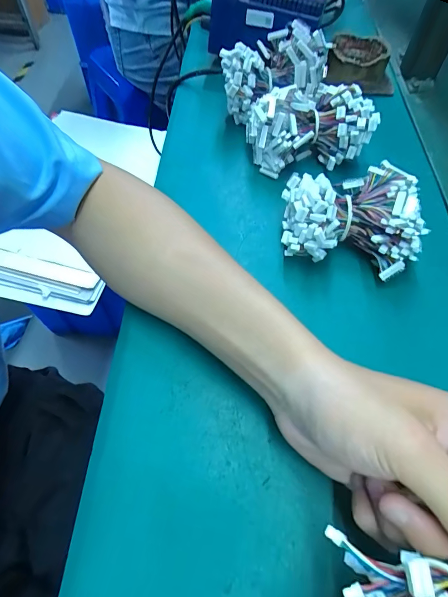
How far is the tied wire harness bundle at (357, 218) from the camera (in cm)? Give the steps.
Edges: (282, 229), (428, 229)
True size ≈ 13.2 cm
Size in the image = 428 - 282 = 146 px
Focal length ≈ 340 px
Distance from the camera = focal length * true size / size in the image = 340 * 13.2 / 146 = 30.7 cm
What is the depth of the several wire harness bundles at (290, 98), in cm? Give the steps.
Edges: (268, 34), (335, 167)
True size ≈ 16.0 cm
Size in the image = sqrt((335 - 268)^2 + (167 - 34)^2) = 149 px
Distance from the camera = focal length * true size / size in the image = 340 * 16.0 / 149 = 36.5 cm
